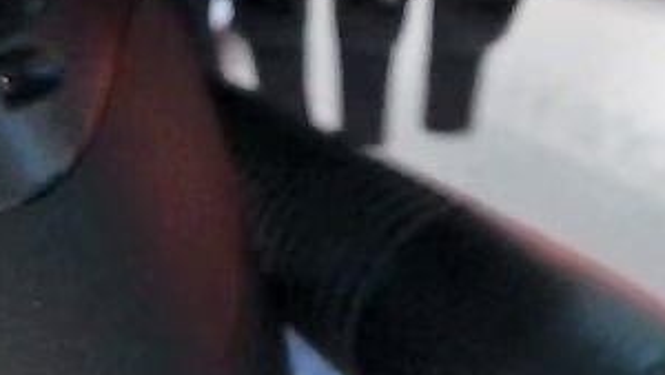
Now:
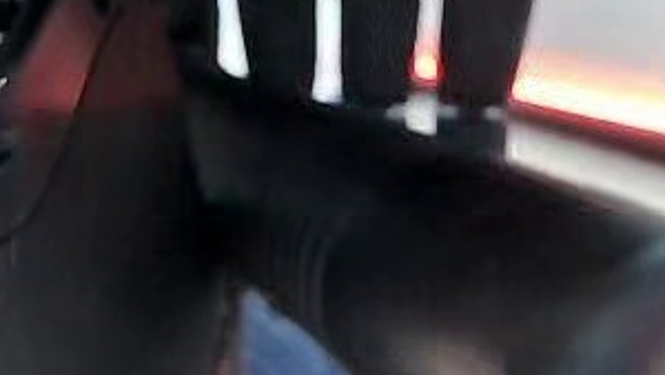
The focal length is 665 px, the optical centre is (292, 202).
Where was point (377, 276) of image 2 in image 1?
moved
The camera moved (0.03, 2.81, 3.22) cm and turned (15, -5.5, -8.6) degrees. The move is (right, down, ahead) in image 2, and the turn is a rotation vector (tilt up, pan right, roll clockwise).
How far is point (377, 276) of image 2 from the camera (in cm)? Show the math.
In image 1: it moved, so can't triangulate
Depth: about 7.4 cm
